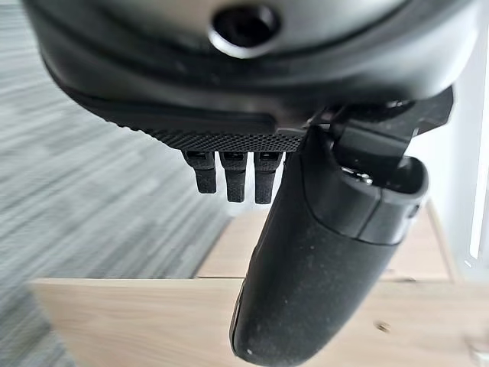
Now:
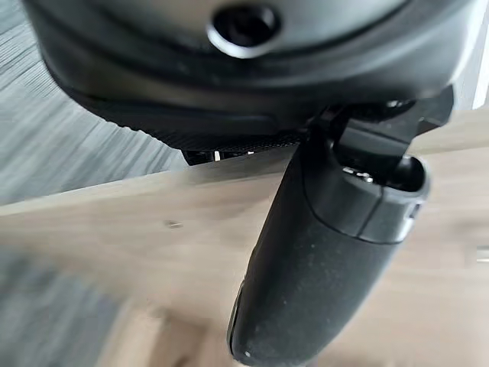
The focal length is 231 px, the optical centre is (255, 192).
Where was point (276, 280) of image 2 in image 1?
on the gripper
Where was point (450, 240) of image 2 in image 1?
out of view
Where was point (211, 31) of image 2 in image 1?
on the gripper
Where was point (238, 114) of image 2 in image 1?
on the gripper
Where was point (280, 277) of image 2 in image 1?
on the gripper
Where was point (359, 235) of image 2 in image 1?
on the gripper
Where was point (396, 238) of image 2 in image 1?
on the gripper
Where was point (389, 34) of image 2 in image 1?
on the gripper
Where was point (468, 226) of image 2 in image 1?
out of view
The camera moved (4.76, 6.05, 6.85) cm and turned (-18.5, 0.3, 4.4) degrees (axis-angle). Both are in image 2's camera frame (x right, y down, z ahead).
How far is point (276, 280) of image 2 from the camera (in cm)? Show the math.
In image 1: it moves with the camera, so can't triangulate
Estimated depth ≈ 6.6 cm
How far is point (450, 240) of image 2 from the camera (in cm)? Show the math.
In image 1: out of view, so can't triangulate
Estimated depth ≈ 11.9 cm
